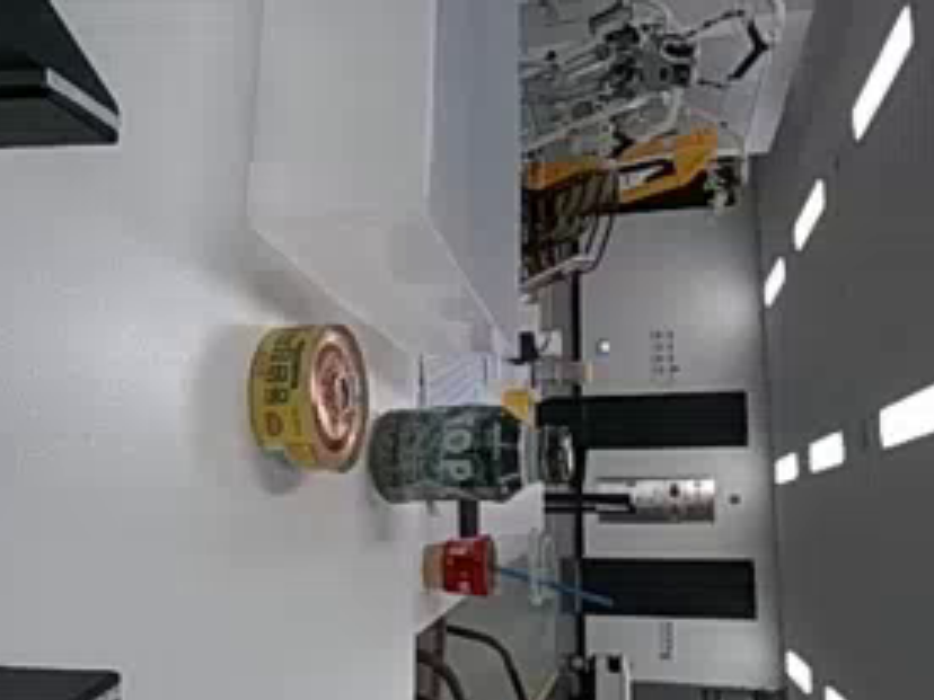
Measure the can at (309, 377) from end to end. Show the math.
Real size ≈ 6.8 cm
Edge pixels: (309, 326), (309, 468)
Size in pixels = 468 - 326 = 142 px
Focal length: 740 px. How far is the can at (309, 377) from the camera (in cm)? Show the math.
Depth = focal length · real size / size in pixels = 740 · 6.8 / 142 = 35.4 cm
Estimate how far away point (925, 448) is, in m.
4.633
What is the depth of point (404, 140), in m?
0.331
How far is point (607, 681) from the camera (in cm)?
792.7
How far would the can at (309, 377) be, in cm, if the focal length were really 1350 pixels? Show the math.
Depth = focal length · real size / size in pixels = 1350 · 6.8 / 142 = 64.6 cm
